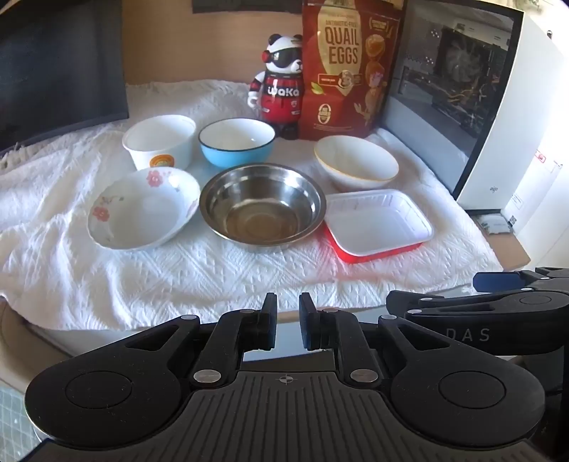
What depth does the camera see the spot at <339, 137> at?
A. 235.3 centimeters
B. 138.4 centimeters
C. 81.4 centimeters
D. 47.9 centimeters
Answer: D
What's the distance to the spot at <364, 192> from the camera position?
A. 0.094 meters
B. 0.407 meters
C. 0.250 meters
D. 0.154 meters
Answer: B
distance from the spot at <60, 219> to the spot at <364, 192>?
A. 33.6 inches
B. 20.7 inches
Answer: B
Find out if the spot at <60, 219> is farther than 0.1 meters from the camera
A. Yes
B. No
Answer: A
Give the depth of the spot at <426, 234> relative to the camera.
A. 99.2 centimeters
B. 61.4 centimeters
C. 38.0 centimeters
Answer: C
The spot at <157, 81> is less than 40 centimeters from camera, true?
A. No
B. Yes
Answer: A
